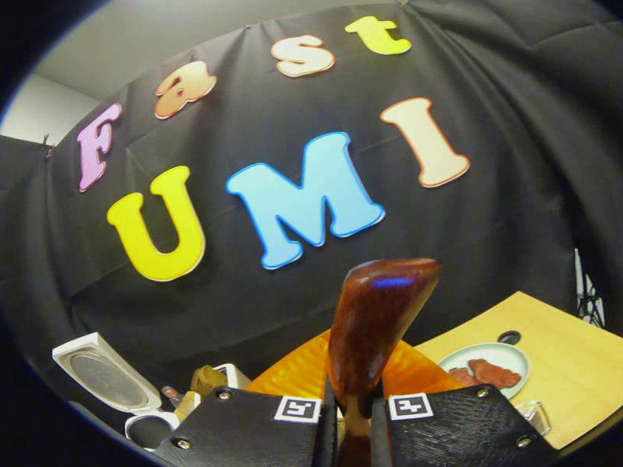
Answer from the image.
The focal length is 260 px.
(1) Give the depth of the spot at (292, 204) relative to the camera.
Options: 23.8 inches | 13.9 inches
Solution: 23.8 inches
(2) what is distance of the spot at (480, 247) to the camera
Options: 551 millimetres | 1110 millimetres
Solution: 551 millimetres
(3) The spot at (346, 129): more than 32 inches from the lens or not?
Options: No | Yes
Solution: No
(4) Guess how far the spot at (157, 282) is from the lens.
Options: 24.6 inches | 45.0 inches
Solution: 24.6 inches
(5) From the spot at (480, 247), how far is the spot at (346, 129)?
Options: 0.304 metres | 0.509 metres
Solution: 0.509 metres
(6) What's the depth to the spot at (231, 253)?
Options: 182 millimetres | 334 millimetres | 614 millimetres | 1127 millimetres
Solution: 614 millimetres
